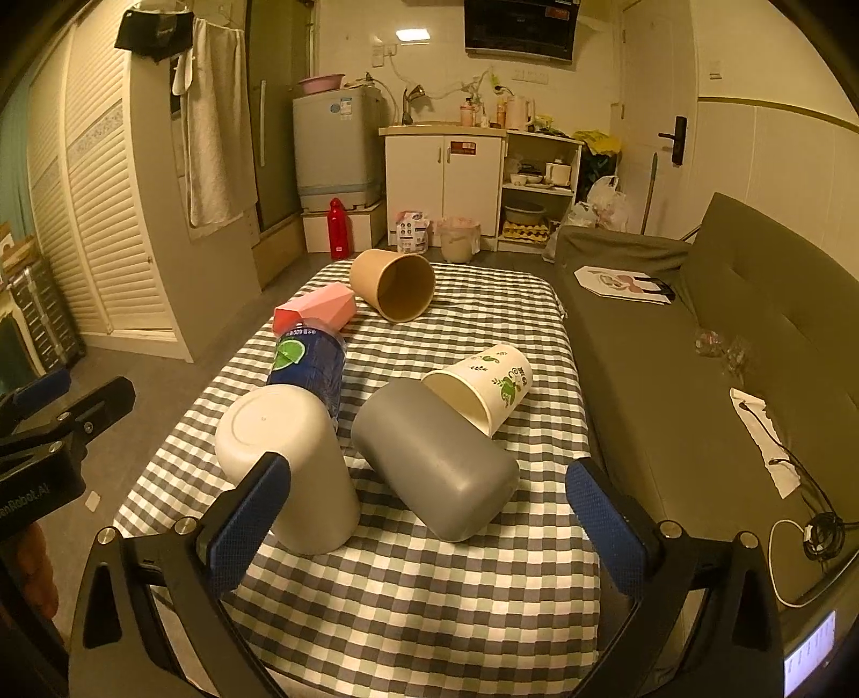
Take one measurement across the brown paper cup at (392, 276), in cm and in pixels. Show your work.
Physical span ≈ 8.7 cm
Opposite edges: (387, 320), (395, 251)
Apparent span = sqrt((395 - 387)^2 + (320 - 251)^2) = 69 px
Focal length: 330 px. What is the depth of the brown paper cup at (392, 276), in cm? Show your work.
Distance from the camera = focal length * physical span / apparent span = 330 * 8.7 / 69 = 41.6 cm
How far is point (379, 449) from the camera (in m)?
0.207
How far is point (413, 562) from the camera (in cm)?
18.8
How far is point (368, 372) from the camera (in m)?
0.340
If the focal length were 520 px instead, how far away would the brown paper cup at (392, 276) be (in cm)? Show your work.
Distance from the camera = focal length * physical span / apparent span = 520 * 8.7 / 69 = 65.6 cm
